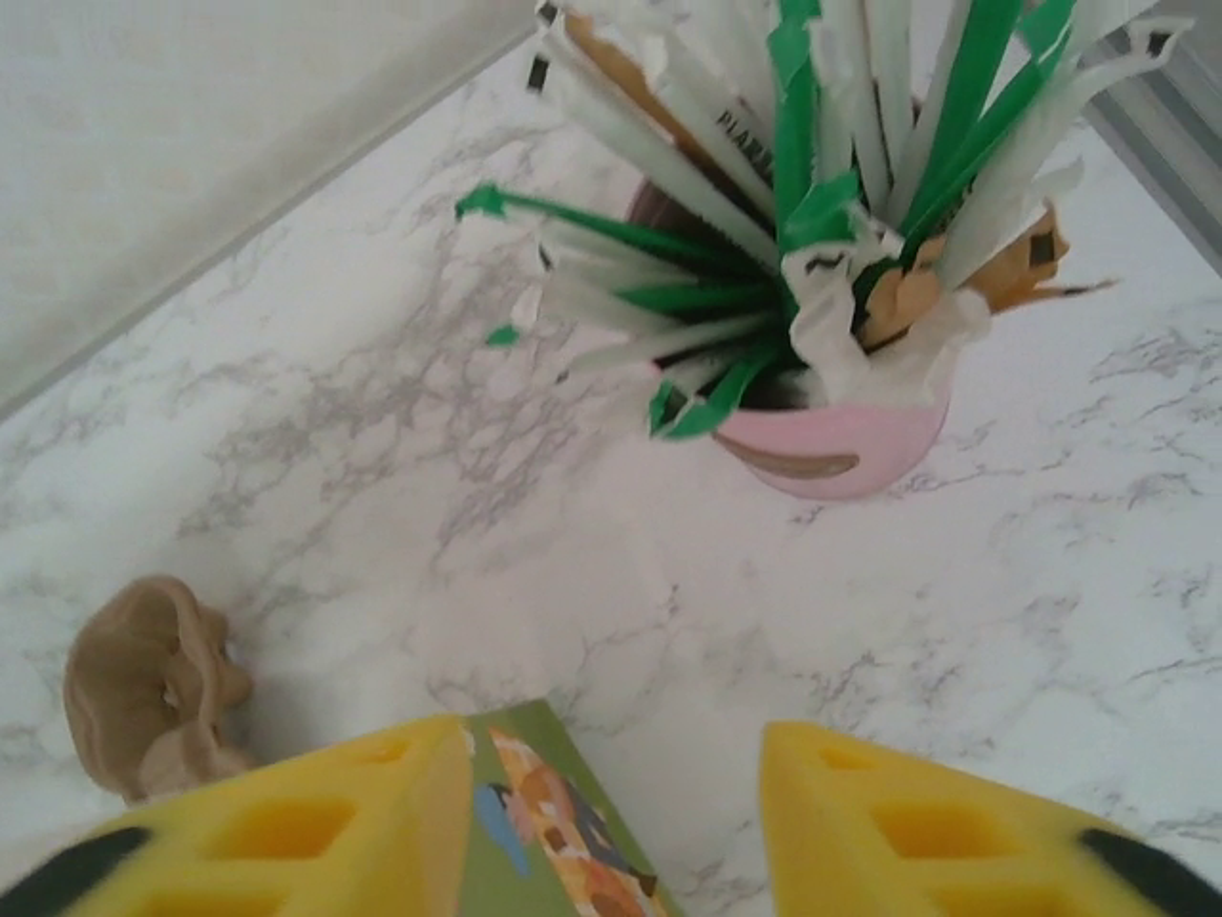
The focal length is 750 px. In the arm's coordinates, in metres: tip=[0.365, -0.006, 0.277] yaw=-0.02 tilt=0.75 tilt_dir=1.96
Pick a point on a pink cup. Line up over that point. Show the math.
Pink cup: pixel (846, 449)
Where the gripper would land: (822, 683)
Offset right in the image ≈ 0.022 m
Offset up in the image ≈ 0.078 m
Image right, in the arm's axes = (cos(yaw), sin(yaw)) = (cos(-0.02), sin(-0.02)) = (1.000, -0.020)
Image up, in the arm's axes = (-sin(yaw), cos(yaw)) = (0.020, 1.000)
Move = offset right * image right + offset up * image up = 0.022 * (1.000, -0.020) + 0.078 * (0.020, 1.000) = (0.024, 0.078) m
Goal = tip + move = (0.365, -0.006) + (0.024, 0.078) = (0.389, 0.072) m
Distance to move = sqrt(0.024^2 + 0.078^2) = 0.082 m
Lined up before moving (within 0.02 m)? 0.082 >= 0.02, so no
